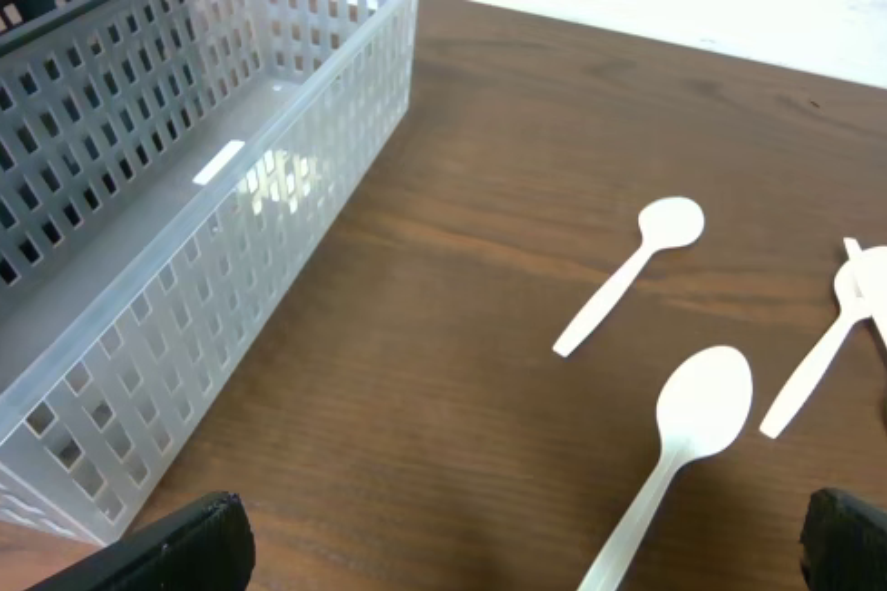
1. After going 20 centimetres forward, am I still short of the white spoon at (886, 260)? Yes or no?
Yes
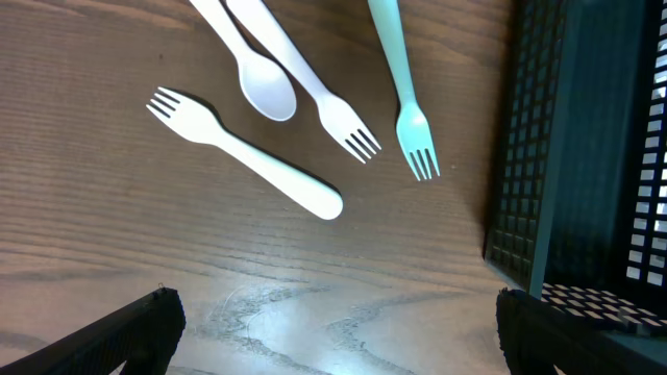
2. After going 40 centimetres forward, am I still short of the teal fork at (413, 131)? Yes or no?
No
